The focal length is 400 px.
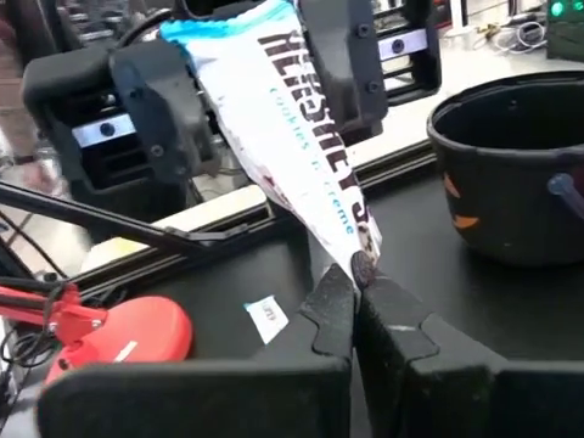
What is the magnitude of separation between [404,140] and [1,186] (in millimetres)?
558

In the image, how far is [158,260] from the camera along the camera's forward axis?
1.832 ft

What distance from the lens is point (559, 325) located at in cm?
30.0

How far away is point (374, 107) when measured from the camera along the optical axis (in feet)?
0.58

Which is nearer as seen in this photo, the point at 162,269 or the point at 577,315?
the point at 577,315

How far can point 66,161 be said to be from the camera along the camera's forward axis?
18.0 centimetres

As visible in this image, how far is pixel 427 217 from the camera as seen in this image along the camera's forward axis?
46.7 centimetres

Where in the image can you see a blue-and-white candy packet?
(296, 116)

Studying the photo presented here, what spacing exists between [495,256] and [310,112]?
312mm

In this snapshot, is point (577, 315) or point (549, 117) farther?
point (549, 117)

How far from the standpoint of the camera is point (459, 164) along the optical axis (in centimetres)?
31.4

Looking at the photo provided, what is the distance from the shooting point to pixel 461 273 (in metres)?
0.38

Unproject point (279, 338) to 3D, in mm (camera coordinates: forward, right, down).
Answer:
(66, -2, 20)

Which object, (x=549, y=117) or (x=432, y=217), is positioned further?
(x=432, y=217)

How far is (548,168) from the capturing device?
266 millimetres

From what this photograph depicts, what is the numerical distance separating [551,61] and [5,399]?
3595mm

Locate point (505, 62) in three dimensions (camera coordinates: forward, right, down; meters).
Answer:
(3.069, 1.718, -1.257)

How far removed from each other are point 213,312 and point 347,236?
0.38 m
